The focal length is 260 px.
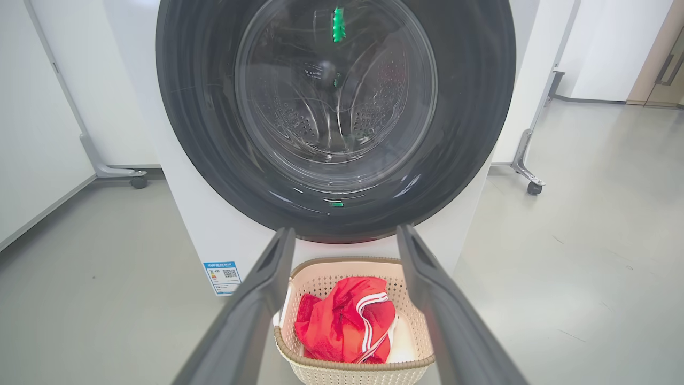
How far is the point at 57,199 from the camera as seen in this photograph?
799 millimetres

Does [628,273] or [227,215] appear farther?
[628,273]

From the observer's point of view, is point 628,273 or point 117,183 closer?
point 628,273

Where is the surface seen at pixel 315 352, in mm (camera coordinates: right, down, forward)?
(-43, 268, 427)

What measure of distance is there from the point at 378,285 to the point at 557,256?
601mm

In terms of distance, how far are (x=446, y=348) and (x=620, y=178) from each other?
1.684 metres

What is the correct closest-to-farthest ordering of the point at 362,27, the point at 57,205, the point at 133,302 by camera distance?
1. the point at 362,27
2. the point at 133,302
3. the point at 57,205

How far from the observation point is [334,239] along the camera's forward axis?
0.455 metres

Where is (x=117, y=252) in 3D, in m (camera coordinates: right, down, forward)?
(-0.613, 0.178, 0.706)

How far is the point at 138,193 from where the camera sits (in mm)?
960

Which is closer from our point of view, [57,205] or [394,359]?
[394,359]

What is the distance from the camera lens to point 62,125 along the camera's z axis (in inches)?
31.95

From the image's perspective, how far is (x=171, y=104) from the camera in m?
0.347

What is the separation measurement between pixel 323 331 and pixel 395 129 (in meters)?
0.354

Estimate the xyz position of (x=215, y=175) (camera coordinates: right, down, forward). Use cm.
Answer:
(-19.1, -1.7, 39.9)

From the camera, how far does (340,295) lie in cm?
47.4

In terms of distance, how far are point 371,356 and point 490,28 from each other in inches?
19.99

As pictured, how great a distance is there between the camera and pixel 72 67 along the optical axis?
0.781 metres

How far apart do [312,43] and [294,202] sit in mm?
239

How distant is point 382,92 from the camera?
410mm

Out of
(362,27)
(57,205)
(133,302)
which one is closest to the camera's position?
(362,27)

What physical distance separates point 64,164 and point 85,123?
162 millimetres

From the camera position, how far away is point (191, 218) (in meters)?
0.470
